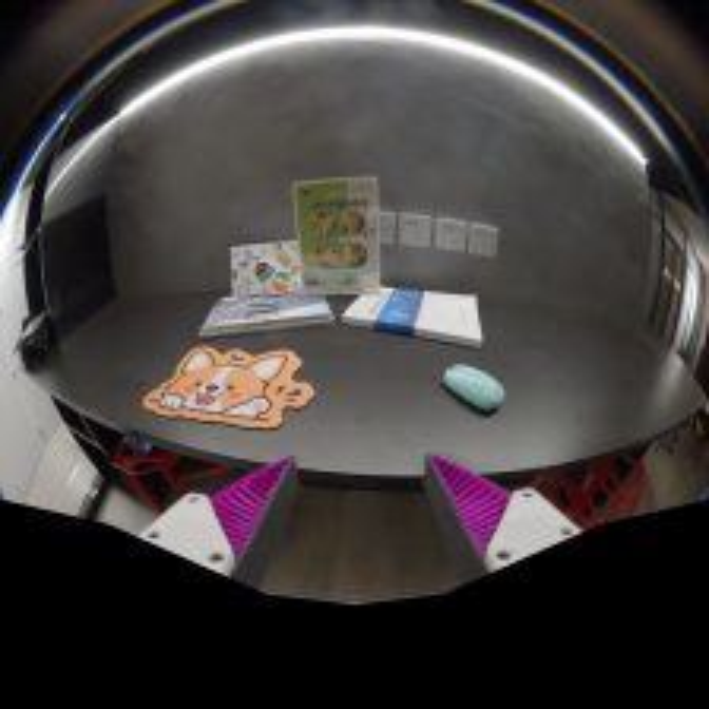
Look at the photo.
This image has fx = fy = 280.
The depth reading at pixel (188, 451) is 0.300 m.
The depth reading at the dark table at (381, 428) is 0.345 m.
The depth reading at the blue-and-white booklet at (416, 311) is 0.616 m.
